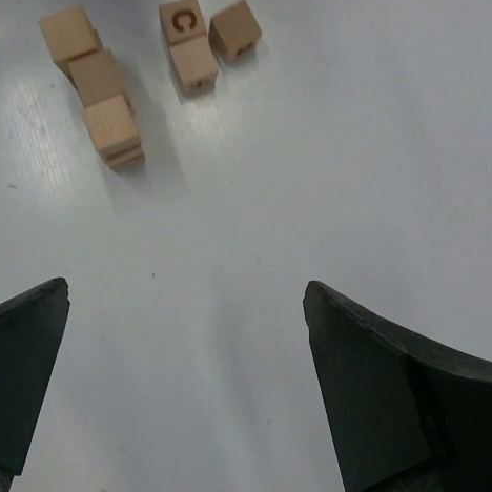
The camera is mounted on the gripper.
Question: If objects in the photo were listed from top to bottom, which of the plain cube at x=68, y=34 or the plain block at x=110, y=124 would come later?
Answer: The plain block

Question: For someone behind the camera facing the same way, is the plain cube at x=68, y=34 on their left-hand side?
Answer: Yes

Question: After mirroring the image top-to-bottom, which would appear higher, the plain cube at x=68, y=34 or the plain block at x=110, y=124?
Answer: The plain block

